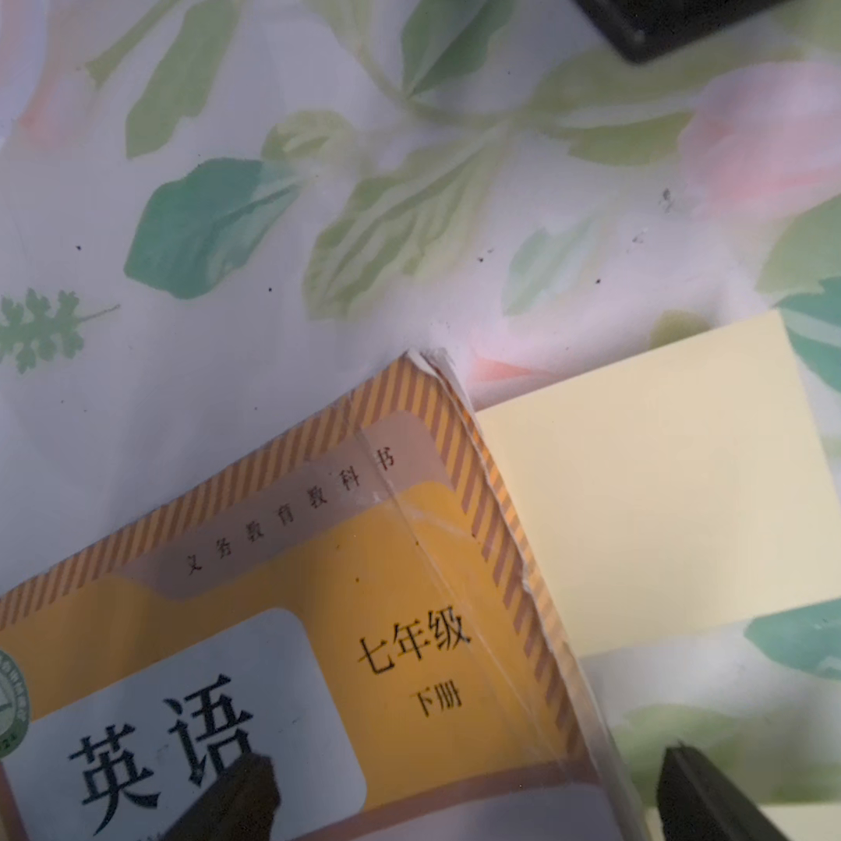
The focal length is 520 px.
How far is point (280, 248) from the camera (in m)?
0.13
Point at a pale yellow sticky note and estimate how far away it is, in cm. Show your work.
Location: (663, 462)
Edges: (529, 540), (822, 450)
Apparent size = sqrt((822 - 529)^2 + (540 - 450)^2) = 307 px
True size: about 6.1 cm
Distance = focal length * true size / apparent size = 520 * 6.1 / 307 = 10.3 cm
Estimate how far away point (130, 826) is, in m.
0.14
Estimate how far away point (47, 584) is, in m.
0.14
